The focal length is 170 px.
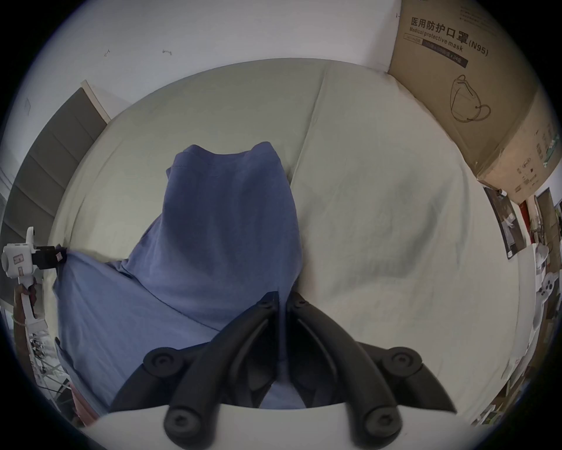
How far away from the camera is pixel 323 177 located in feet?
0.555

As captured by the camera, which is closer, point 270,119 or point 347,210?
point 347,210

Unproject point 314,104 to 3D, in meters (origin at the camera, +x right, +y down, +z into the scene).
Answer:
(0.058, -0.208, 0.235)

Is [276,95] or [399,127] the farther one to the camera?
[276,95]

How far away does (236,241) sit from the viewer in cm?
14.3

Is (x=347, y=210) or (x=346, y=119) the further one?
(x=346, y=119)

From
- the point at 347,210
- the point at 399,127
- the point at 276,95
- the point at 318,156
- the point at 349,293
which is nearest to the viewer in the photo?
the point at 349,293

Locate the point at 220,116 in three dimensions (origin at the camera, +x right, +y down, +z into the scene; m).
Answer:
(-0.105, -0.190, 0.237)

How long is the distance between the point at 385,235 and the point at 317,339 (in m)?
0.124

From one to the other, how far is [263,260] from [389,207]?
139mm

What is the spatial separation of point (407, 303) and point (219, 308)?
16.9cm

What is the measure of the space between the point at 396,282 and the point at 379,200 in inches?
3.36

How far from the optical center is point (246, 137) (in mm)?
203

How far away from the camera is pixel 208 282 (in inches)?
5.06

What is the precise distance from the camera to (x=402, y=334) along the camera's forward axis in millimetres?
103

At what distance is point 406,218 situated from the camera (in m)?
0.146

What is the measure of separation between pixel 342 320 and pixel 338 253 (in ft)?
0.189

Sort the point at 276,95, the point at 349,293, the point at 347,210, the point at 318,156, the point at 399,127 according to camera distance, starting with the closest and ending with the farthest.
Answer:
the point at 349,293 → the point at 347,210 → the point at 318,156 → the point at 399,127 → the point at 276,95

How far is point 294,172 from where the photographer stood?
17.3 centimetres

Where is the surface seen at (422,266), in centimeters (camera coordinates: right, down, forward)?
(14.3, 4.1, 12.5)

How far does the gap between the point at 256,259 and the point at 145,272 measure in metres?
0.128

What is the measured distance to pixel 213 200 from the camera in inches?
6.28

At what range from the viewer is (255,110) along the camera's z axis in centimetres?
23.5
